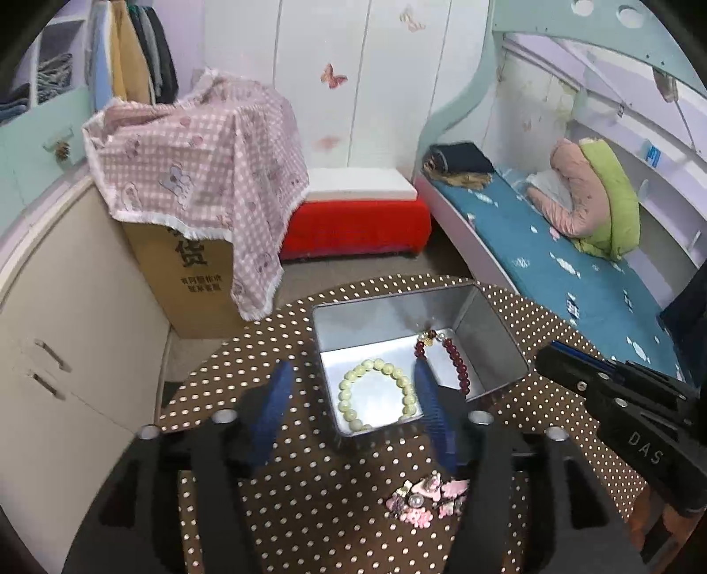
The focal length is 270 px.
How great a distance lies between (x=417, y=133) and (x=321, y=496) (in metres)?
1.561

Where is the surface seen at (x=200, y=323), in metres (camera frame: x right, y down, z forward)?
(-0.604, 0.105, 0.945)

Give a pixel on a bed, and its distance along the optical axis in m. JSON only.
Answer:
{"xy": [574, 274], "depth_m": 0.865}

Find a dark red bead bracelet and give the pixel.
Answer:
(457, 361)

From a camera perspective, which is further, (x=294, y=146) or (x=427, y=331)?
(x=294, y=146)

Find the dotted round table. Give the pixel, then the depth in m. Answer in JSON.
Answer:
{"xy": [309, 485], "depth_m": 0.163}

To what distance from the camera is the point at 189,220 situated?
55.2cm

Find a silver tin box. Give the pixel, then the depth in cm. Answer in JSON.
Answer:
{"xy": [499, 335], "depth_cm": 19.8}

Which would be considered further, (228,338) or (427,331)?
(228,338)

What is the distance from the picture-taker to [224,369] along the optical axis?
22.0 cm

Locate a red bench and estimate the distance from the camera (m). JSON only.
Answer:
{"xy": [353, 225], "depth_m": 1.224}

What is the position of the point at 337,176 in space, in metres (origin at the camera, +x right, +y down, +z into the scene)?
(-0.085, -0.587, 1.252)

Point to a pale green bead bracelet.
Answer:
[376,392]

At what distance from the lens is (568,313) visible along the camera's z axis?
0.708 meters

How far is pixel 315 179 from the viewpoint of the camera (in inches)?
47.66

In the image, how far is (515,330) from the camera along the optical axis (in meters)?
0.278

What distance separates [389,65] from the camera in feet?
3.159

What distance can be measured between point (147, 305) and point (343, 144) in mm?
1170

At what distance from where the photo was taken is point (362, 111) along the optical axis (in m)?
1.141

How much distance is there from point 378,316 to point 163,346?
1038 millimetres

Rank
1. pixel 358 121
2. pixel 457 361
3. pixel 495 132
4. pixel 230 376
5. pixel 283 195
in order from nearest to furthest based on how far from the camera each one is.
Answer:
pixel 230 376, pixel 457 361, pixel 283 195, pixel 358 121, pixel 495 132

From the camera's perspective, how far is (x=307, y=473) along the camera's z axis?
16.9 centimetres

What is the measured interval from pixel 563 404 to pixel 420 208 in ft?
3.784
